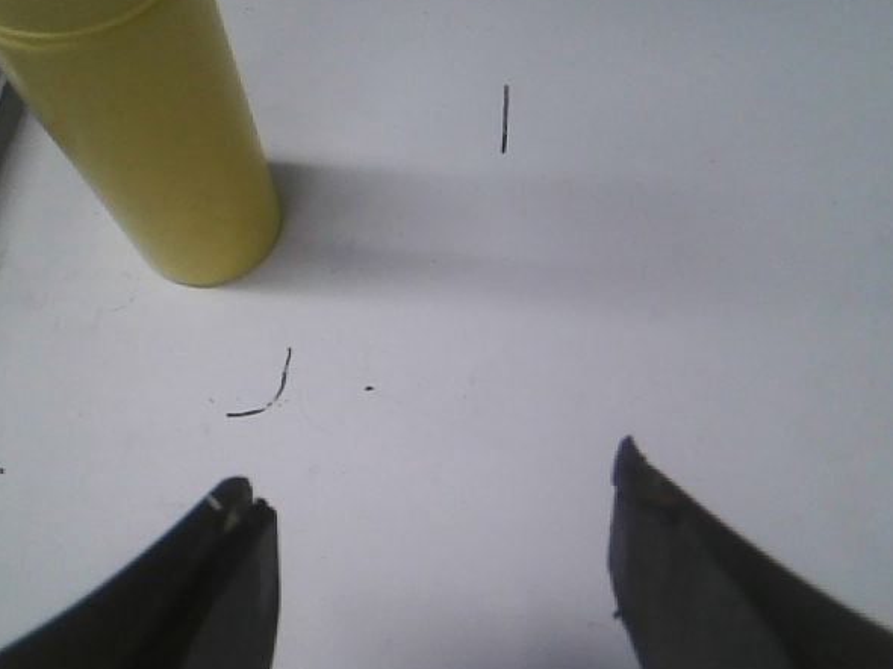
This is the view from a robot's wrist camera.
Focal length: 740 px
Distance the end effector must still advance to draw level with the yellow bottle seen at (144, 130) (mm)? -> Estimated 128 millimetres.
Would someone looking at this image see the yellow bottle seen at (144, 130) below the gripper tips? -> No.
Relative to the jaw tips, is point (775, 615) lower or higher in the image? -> In the image, point (775, 615) appears lower than the jaw tips.
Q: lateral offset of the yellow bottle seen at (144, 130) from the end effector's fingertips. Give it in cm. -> Roughly 8.6 centimetres to the left.
